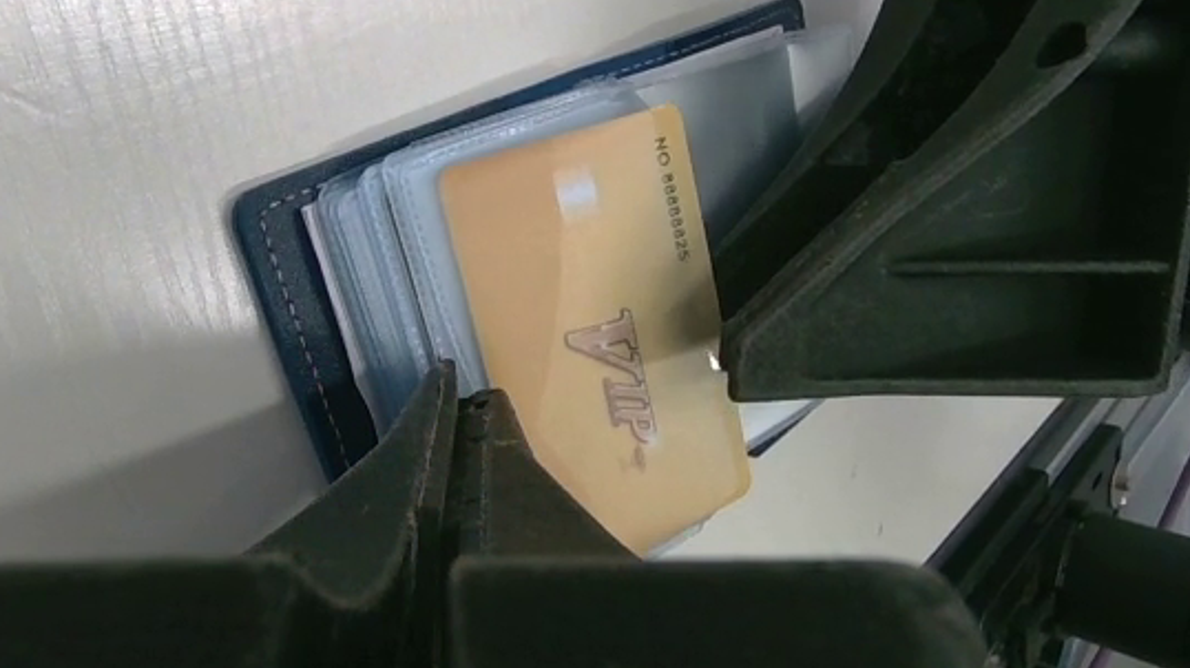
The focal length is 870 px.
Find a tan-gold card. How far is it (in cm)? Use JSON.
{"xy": [578, 228], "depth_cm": 15.9}
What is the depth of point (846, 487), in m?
0.285
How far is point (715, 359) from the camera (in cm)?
17.8
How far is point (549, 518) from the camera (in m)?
0.086
